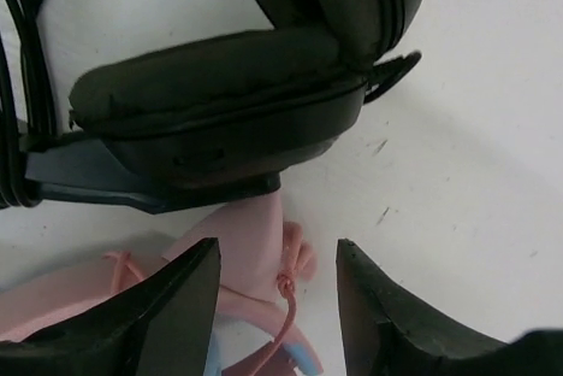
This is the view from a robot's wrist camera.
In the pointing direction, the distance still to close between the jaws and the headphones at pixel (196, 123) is 13 mm.
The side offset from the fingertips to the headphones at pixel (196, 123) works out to 20 mm to the left.
